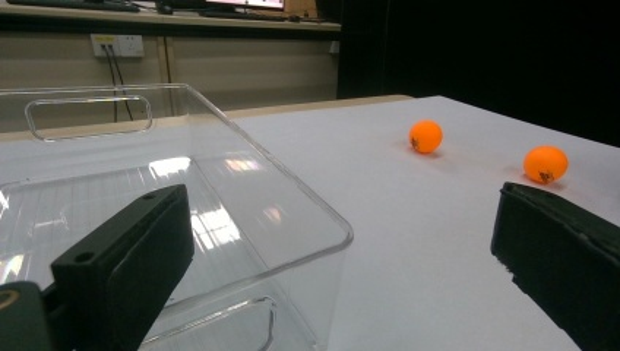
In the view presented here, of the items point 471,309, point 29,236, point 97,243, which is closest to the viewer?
point 97,243

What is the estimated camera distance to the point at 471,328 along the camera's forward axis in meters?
0.178

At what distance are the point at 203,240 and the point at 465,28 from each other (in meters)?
1.176

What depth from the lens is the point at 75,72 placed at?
4.058 ft

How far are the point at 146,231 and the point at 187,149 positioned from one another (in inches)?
10.99

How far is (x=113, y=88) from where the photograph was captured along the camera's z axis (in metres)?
0.264

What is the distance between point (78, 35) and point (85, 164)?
48.89 inches

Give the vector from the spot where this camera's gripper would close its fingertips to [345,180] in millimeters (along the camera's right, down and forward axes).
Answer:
(26, -3, 207)

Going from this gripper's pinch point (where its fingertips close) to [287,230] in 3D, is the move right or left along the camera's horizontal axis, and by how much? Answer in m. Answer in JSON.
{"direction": "left", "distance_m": 0.021}

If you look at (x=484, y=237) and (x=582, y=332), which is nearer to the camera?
(x=582, y=332)

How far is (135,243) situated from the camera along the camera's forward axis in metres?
0.062

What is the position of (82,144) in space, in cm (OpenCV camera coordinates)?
(-20.3, -2.8, 28.1)

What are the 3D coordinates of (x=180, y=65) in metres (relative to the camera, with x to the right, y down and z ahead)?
(-0.588, -0.502, 1.432)

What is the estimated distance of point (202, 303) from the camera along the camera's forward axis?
0.093 meters

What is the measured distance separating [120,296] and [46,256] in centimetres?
19.8

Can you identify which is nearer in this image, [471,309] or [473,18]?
[471,309]

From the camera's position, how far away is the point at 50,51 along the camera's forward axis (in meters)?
1.172

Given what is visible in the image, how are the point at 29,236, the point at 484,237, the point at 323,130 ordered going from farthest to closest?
the point at 323,130, the point at 484,237, the point at 29,236

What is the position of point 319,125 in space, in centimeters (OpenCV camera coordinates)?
(1.3, -7.4, 46.3)

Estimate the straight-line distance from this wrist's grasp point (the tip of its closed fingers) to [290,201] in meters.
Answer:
0.046

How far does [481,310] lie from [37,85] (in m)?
1.576

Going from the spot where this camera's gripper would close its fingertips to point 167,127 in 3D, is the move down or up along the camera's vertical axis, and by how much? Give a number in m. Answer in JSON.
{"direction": "up", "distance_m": 0.054}

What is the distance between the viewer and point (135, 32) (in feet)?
4.121

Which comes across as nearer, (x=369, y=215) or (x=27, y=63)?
(x=369, y=215)

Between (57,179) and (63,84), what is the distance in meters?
1.262

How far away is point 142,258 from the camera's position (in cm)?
6.4

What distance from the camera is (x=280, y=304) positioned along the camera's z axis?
11.2cm
